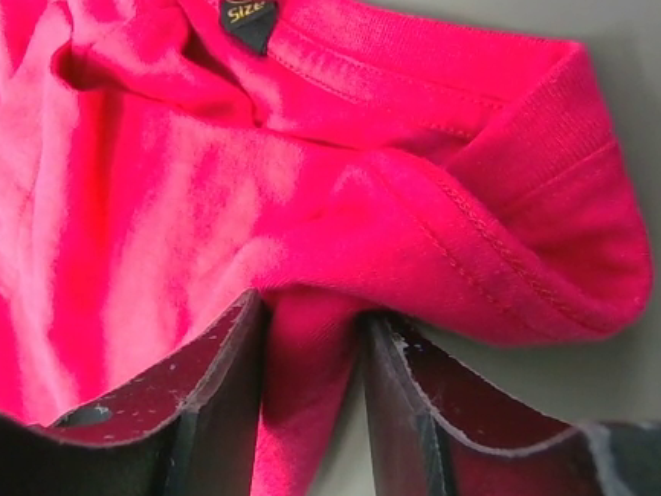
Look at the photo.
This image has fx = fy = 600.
### Any black collar tag in view?
yes

